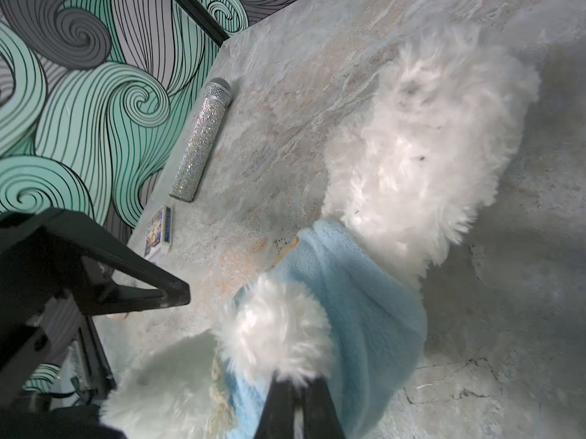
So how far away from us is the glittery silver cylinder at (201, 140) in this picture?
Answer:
46 cm.
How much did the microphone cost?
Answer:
Can't tell from the photo.
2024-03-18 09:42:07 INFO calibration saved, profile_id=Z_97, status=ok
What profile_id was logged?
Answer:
The logged profile_id is Z_97.
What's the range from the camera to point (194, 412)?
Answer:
13 cm.
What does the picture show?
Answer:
A gripper is over a fluffy white and light blue plush item on a grey stone-like surface, with a glittery microphone and a small box near a swirl-patterned area.
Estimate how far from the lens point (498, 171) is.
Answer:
10 cm.
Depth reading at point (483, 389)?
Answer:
15 cm.
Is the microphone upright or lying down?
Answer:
Lying down.
